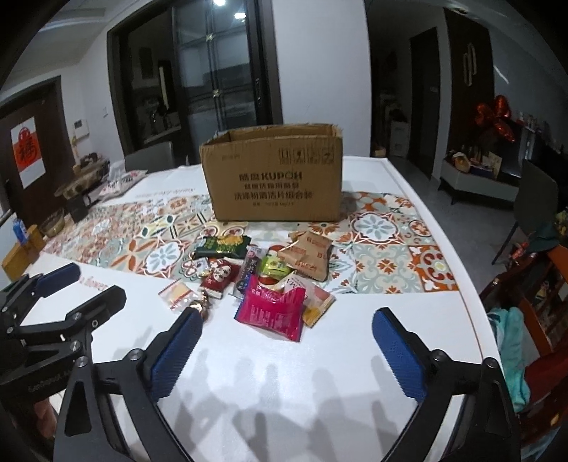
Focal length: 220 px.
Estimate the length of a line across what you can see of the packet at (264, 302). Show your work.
Real span ≈ 6.4 cm
Endpoints: (244, 295), (301, 315)
Apparent span = √((301 − 244)² + (315 − 295)²) = 60 px
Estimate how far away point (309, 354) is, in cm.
20.2
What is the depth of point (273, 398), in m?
0.167
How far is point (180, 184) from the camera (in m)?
0.625
